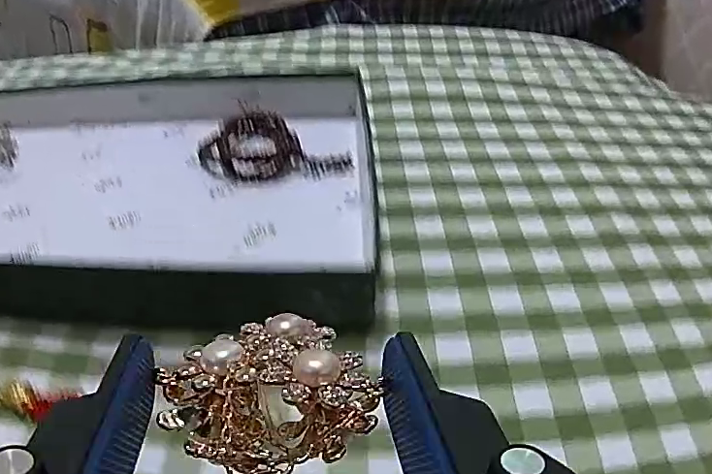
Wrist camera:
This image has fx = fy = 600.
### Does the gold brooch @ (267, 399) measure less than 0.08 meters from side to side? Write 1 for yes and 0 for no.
1

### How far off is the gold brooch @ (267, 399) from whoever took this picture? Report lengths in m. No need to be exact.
0.11

